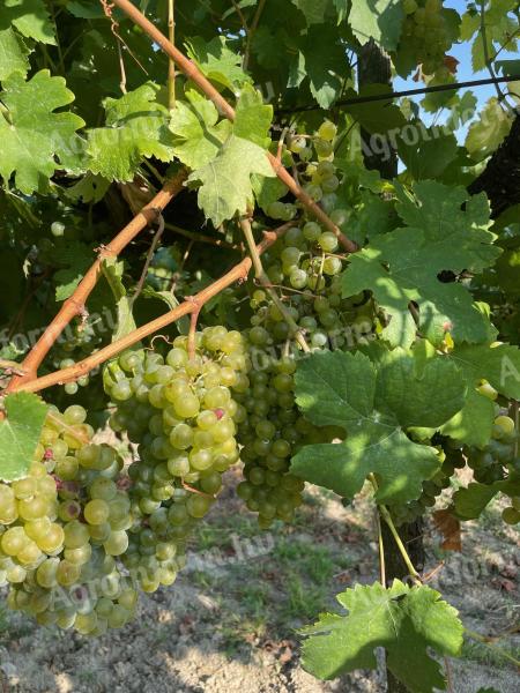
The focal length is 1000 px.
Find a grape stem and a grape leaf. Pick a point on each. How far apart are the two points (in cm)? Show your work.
Grape stem: at (153, 323), depth ≈ 68.1 cm
Grape leaf: at (372, 419), depth ≈ 70.6 cm
Gap across the image ≈ 16.7 cm
Depth gap = 70.6 - 68.1 = 2.5 cm
Total distance = √(gap across the image² + depth gap²) = √(16.7² + 2.5²) = 16.9 cm
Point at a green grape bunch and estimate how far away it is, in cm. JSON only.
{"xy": [177, 441], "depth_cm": 68.2}
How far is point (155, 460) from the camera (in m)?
0.716
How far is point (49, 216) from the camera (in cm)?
101.7
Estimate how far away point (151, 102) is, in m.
0.762
